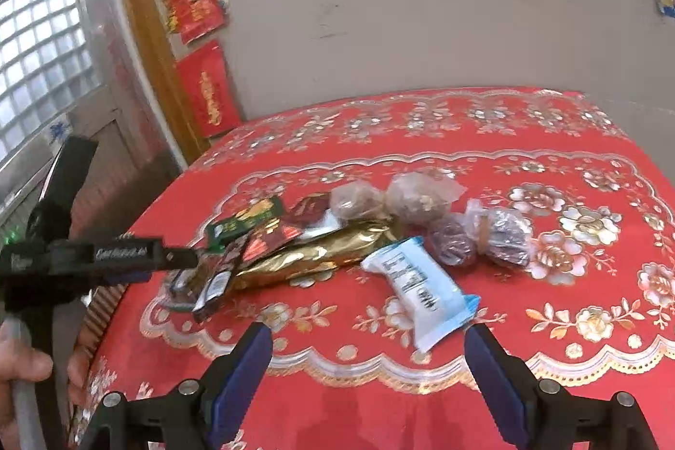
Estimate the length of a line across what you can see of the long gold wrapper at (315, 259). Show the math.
Real size ≈ 2.6 cm
Edges: (309, 241), (320, 271)
Apparent size = √((320 − 309)² + (271 − 241)²) = 32 px
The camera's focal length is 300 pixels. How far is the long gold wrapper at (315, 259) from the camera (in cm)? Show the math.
Depth = focal length × real size / apparent size = 300 × 2.6 / 32 = 24.4 cm
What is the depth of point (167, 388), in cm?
18.3
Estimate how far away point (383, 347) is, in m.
0.185
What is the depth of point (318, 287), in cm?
23.4
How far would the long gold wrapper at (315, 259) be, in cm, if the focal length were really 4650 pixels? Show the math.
Depth = focal length × real size / apparent size = 4650 × 2.6 / 32 = 377.8 cm
